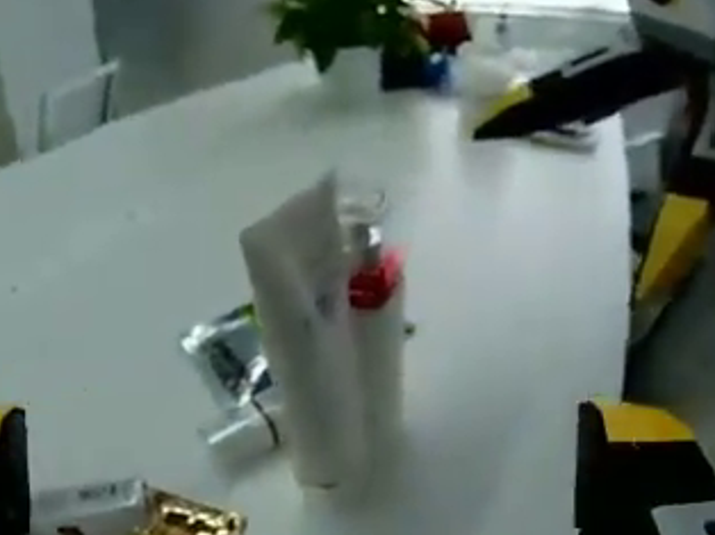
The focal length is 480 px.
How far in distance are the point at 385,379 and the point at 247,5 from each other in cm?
262.9

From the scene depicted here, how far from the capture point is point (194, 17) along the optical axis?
8.104 feet

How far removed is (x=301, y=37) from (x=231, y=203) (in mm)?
532

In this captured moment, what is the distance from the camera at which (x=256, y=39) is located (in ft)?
7.97

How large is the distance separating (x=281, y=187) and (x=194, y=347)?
12.92 inches

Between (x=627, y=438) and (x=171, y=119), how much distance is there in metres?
1.15

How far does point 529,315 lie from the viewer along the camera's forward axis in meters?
0.39

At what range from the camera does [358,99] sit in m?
1.04

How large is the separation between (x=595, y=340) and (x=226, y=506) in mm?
295

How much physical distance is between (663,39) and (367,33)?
823 mm

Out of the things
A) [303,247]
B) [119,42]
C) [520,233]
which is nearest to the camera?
[303,247]

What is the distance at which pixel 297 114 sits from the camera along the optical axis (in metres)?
0.99

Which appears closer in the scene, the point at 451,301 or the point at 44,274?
the point at 451,301

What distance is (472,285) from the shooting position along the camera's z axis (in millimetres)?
435

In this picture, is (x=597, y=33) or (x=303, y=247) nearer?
(x=303, y=247)

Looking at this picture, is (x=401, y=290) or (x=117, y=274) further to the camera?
(x=117, y=274)

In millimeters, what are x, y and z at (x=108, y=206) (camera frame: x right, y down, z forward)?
(-362, -84, 632)

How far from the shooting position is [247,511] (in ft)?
0.83

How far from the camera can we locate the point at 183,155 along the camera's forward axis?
31.70 inches

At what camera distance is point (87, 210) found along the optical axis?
0.62 metres

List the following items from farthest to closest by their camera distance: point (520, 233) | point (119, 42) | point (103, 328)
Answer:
point (119, 42)
point (520, 233)
point (103, 328)

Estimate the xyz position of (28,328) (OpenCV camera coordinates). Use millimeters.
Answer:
(-315, 71, 388)

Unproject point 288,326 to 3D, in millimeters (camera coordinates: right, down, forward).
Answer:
(-25, 22, 172)
